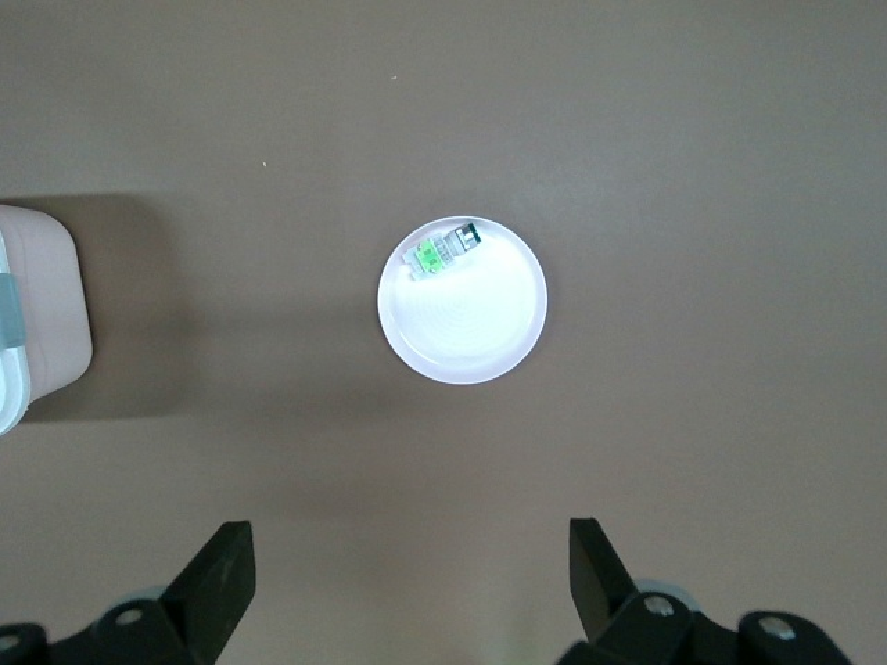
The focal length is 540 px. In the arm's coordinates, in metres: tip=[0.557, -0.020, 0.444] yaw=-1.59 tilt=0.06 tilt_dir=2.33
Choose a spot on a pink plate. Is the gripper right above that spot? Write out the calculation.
Pink plate: pixel (471, 333)
Going straight down, the gripper lands at: (449, 325)
Offset right in the picture ≈ 0.025 m
Offset up in the picture ≈ -0.010 m
Picture right, in the arm's axes = (cos(yaw), sin(yaw)) = (cos(-1.59), sin(-1.59)) = (-0.019, -1.000)
Picture up, in the arm's axes = (-sin(yaw), cos(yaw)) = (1.000, -0.019)
Move = offset right × picture right + offset up × picture up = 0.025 × (-0.019, -1.000) + (-0.010) × (1.000, -0.019) = (-0.010, -0.025) m
Target = tip + move = (0.557, -0.020) + (-0.010, -0.025) = (0.547, -0.045) m
Length of the move = √((-0.010)² + (-0.025)²) = 0.027 m
Lined up (within 0.02 m)? 0.027 ≥ 0.02, so no
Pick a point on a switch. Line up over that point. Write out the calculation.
Switch: pixel (444, 250)
Going straight down, the gripper lands at: (449, 325)
Offset right in the picture ≈ -0.004 m
Offset up in the picture ≈ 0.084 m
Picture right, in the arm's axes = (cos(yaw), sin(yaw)) = (cos(-1.59), sin(-1.59)) = (-0.019, -1.000)
Picture up, in the arm's axes = (-sin(yaw), cos(yaw)) = (1.000, -0.019)
Move = offset right × picture right + offset up × picture up = -0.004 × (-0.019, -1.000) + 0.084 × (1.000, -0.019) = (0.084, 0.002) m
Target = tip + move = (0.557, -0.020) + (0.084, 0.002) = (0.641, -0.018) m
Length of the move = √(0.084² + 0.002²) = 0.084 m
Lined up before moving (within 0.02 m)? 0.084 ≥ 0.02, so no
